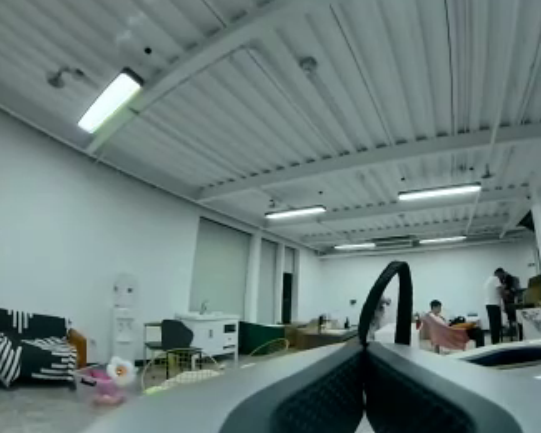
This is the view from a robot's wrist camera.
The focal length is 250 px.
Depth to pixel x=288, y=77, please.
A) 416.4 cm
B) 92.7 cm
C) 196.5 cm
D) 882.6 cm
C)
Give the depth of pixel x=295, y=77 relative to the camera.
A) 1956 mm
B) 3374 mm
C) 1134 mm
A)
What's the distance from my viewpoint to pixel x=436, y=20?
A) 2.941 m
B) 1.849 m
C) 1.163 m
C)
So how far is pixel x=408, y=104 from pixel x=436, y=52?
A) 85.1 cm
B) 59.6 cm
B)
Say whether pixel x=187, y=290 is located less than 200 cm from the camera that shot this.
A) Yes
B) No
B)
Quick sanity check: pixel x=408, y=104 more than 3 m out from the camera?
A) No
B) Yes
A)
